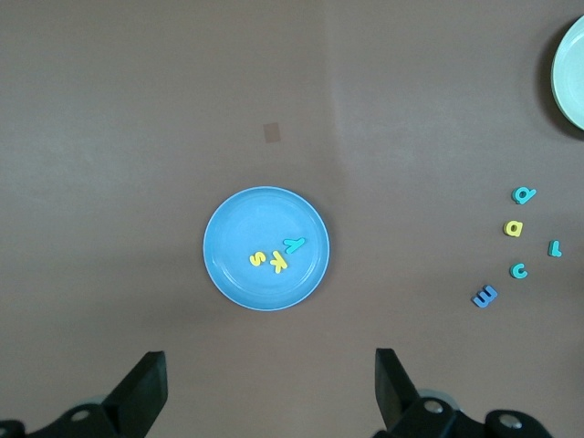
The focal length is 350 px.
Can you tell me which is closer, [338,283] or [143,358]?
[143,358]

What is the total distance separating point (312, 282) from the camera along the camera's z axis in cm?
56.4

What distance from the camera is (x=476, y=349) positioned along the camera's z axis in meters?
0.593

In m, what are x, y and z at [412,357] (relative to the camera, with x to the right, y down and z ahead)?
(0.200, 0.227, 0.595)

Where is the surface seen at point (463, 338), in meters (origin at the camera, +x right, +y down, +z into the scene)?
(0.283, 0.195, 0.591)

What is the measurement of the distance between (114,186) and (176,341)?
0.277 metres

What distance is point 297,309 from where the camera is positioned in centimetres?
58.8

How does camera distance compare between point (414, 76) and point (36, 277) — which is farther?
point (36, 277)

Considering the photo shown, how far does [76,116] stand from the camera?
55.8cm

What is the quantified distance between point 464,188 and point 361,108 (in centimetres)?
21.0

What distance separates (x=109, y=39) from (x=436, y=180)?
560 millimetres

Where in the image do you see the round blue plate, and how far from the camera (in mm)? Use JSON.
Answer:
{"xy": [228, 265], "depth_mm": 574}

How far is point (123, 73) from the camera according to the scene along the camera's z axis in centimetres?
55.1

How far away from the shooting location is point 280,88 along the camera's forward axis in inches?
21.74

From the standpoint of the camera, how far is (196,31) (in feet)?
1.783

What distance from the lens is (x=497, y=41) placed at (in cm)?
54.3

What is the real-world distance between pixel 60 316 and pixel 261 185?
1.331 feet
